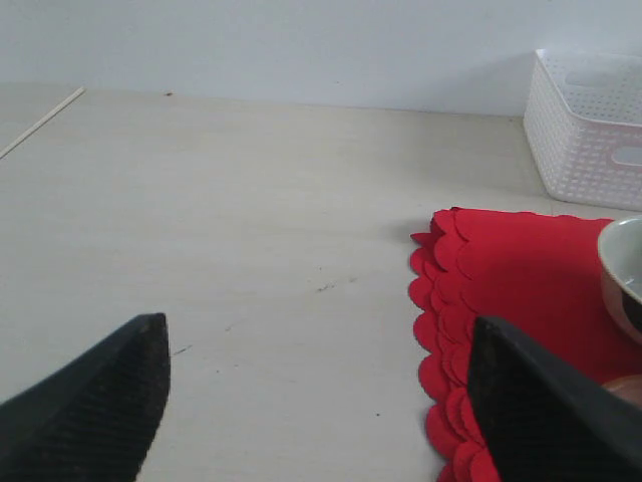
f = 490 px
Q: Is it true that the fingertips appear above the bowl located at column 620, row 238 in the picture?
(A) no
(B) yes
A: (A)
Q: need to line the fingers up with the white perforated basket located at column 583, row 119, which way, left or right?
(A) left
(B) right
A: (B)
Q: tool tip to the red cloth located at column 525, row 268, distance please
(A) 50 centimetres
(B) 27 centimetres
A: (B)
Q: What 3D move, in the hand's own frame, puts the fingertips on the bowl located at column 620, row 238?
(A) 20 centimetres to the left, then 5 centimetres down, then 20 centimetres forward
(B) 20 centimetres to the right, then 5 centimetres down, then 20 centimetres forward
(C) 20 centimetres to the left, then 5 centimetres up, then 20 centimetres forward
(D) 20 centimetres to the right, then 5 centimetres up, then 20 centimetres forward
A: (B)
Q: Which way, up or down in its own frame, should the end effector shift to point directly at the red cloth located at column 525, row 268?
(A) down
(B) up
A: (A)
